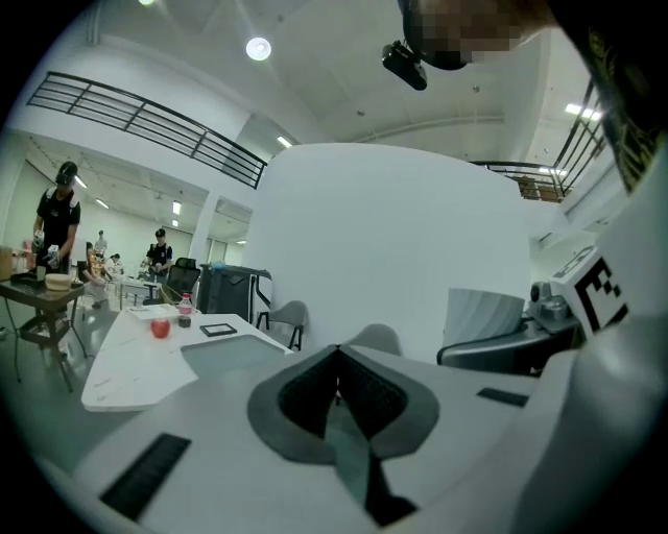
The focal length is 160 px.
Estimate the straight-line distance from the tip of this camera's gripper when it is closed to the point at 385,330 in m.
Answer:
1.18

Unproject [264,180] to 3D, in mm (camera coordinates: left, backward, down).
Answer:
(1528, -3002, -1878)

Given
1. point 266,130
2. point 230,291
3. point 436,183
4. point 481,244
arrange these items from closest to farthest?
point 481,244, point 436,183, point 230,291, point 266,130

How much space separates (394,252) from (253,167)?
3748mm

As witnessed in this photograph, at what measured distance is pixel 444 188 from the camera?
1.06 meters

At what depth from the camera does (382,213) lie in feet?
4.46

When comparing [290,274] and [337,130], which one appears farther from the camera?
[337,130]

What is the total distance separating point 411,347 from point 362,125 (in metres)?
5.50

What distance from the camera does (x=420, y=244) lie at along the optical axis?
1129 mm

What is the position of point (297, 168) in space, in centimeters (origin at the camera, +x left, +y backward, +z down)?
(61.6, -232.5, -164.2)

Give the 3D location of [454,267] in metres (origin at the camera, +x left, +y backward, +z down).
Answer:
(-0.841, -0.963, 0.000)

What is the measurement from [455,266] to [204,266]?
9.489 feet

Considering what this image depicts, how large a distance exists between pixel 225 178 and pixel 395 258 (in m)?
3.35

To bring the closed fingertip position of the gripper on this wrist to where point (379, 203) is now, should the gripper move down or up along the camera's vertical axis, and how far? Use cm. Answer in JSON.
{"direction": "up", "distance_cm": 65.1}

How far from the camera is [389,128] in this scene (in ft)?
11.85

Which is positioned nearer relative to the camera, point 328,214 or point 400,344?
point 400,344

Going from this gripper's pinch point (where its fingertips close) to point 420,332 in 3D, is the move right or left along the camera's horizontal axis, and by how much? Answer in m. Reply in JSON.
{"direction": "right", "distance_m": 0.609}

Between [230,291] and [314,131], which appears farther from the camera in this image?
[314,131]

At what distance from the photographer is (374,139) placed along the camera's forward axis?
13.425ft

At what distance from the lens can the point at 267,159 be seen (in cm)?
400.7

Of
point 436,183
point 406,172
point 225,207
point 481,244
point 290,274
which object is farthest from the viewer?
point 225,207

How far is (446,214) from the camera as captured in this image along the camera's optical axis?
103.7 centimetres

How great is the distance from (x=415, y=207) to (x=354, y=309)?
102.4cm

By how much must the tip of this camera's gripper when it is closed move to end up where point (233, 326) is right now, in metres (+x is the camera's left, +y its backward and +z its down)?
(0.558, -0.628, 0.268)

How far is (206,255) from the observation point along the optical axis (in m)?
5.79

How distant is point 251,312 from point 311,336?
731 mm

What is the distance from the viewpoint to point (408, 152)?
127.6cm
